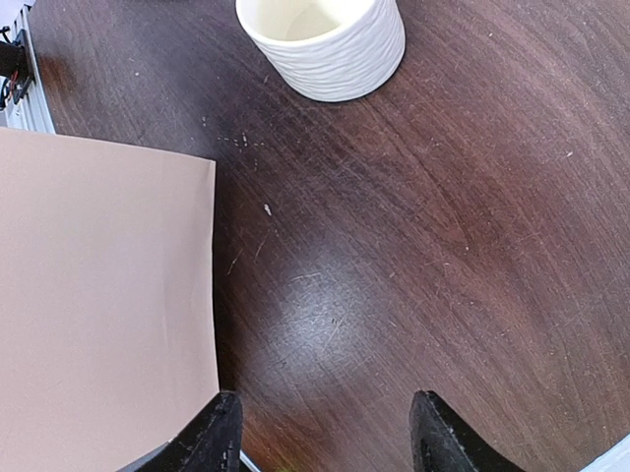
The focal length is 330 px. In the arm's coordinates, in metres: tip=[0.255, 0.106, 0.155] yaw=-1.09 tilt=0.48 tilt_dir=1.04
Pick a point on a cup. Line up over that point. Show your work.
Cup: at (336, 49)
Where the gripper would land: (379, 305)
Gap right in the image ≈ -0.011 m
Gap up in the image ≈ 0.154 m
Image right, in the arm's axes = (cos(yaw), sin(yaw)) = (cos(-1.09), sin(-1.09)) = (0.462, -0.887)
Image up, in the arm's axes = (-sin(yaw), cos(yaw)) = (0.887, 0.462)
Move = gap right * image right + gap up * image up = -0.011 * (0.462, -0.887) + 0.154 * (0.887, 0.462) = (0.132, 0.081) m
Target = tip + move = (0.255, 0.106) + (0.132, 0.081) = (0.387, 0.187) m
Distance to move = sqrt(0.132^2 + 0.081^2) = 0.155 m
Already lined up (within 0.02 m)? 0.155 >= 0.02, so no
